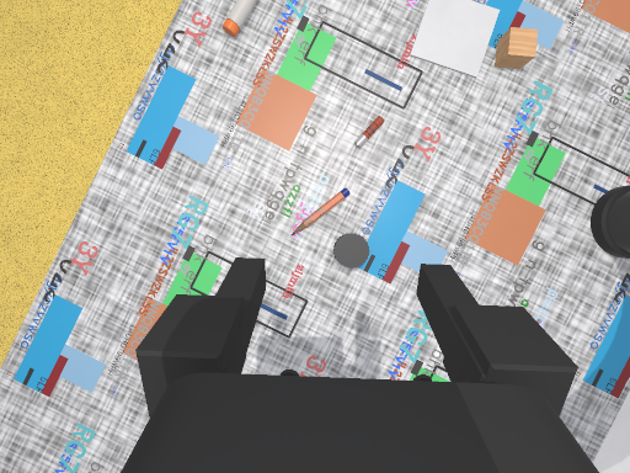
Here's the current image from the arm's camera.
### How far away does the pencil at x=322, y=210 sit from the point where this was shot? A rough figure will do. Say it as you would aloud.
Seventeen inches.

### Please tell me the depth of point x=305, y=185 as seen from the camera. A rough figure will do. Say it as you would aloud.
Seventeen inches.

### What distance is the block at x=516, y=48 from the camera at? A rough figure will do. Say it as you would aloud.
Sixteen inches.

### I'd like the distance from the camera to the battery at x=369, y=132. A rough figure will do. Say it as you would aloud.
Seventeen inches.

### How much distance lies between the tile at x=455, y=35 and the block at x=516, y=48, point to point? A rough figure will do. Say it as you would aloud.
Three inches.

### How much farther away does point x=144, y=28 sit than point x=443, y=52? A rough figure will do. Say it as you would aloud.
Twenty-four inches.

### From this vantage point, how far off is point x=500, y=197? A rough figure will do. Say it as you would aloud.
Seventeen inches.

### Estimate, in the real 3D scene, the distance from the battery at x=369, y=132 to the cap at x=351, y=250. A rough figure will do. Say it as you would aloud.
Six inches.

